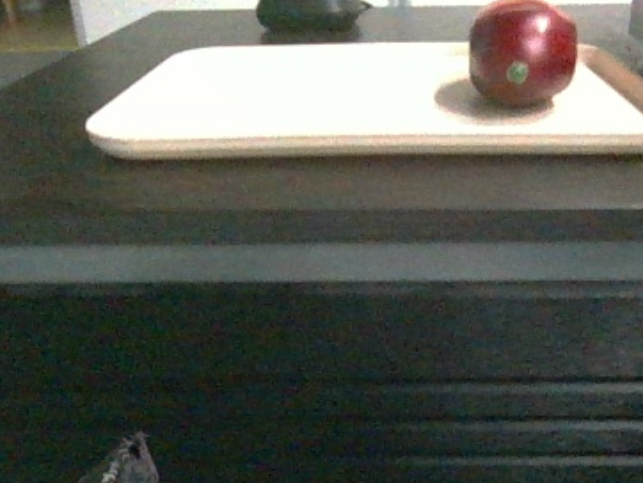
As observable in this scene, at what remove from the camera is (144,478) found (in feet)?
0.32

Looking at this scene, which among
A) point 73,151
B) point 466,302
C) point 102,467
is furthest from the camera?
point 73,151

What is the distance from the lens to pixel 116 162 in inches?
14.77

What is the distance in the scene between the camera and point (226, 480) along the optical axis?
0.35 metres

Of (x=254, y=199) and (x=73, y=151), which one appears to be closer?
(x=254, y=199)

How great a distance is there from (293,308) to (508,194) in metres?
0.11

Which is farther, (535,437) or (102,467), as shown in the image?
(535,437)

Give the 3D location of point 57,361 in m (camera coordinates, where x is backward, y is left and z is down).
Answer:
(-0.342, 0.123, 0.057)

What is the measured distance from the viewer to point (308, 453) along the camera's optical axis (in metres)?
0.34

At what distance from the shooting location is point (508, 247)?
30.2cm

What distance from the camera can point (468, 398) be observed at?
1.067 ft

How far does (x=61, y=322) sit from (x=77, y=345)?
1.3 centimetres

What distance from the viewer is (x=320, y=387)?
33.0cm

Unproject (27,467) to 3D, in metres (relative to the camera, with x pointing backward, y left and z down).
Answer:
(-0.366, 0.149, 0.116)

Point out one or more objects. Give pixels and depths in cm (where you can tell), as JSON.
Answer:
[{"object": "dark red mango", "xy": [519, 48], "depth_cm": 38.5}, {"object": "beige tray", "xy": [327, 109]}]

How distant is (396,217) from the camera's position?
0.30 meters

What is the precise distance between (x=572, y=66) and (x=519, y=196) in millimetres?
136

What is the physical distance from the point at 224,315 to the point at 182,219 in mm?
46
